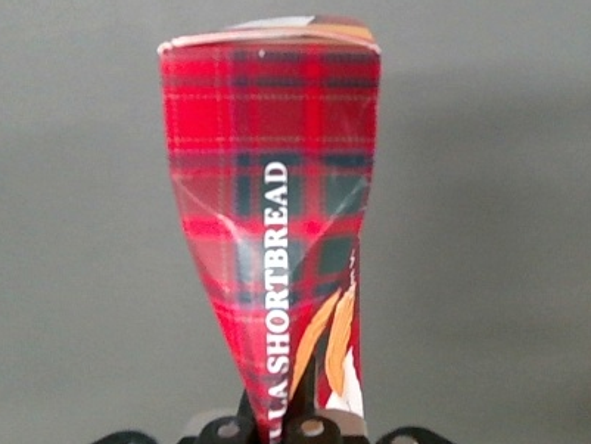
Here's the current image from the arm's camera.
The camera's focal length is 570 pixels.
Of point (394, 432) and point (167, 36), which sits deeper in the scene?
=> point (167, 36)
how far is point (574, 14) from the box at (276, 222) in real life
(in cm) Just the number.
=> 41.5
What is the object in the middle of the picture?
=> It is a red tartan shortbread package.
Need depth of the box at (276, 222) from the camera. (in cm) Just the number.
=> 11.5
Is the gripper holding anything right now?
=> Yes, it appears to be gripping the lower end of a red plaid package, which is pinched in at the bottom.
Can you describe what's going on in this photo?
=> A red plaid shortbread package stands upright against a plain grey background, narrowing toward the bottom where dark gripper parts are visible. White lettering runs up its side, and there is some orange and white artwork near the lower right of the package.
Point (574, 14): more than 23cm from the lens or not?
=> Yes
